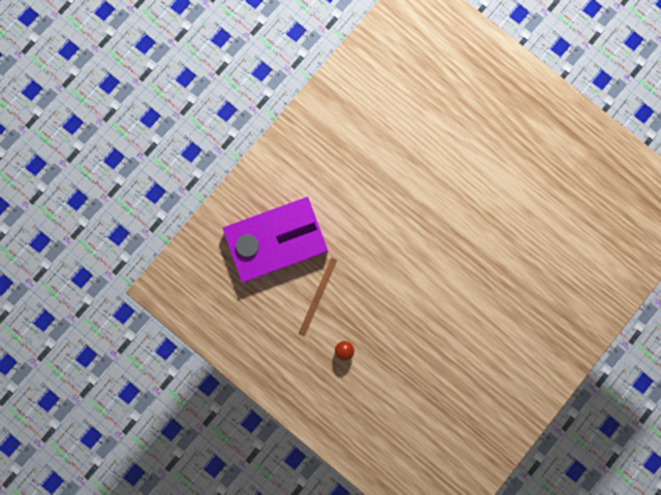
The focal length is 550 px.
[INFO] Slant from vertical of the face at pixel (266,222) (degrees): 90
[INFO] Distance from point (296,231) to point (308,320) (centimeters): 20
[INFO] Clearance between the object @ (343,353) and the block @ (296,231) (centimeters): 19
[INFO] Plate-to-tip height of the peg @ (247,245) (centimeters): 1
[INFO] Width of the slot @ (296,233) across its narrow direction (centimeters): 2
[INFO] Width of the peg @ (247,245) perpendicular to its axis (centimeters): 5
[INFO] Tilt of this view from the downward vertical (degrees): 5
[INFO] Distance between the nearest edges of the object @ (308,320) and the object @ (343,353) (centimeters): 7
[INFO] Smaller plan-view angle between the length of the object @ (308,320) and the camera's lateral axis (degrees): 67
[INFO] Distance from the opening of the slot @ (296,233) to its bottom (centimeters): 3
